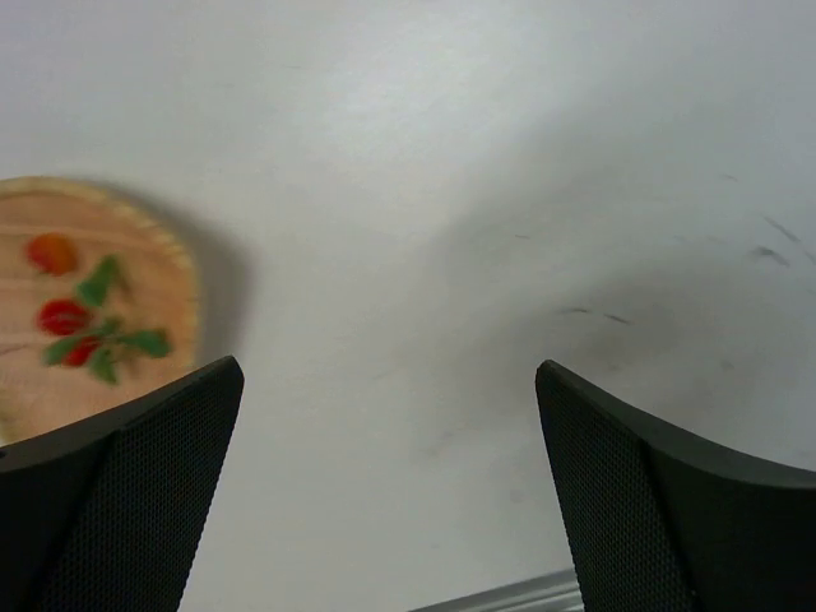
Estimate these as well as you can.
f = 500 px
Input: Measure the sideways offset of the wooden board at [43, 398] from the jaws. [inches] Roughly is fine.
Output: 10 left
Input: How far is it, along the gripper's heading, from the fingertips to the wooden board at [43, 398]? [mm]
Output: 88
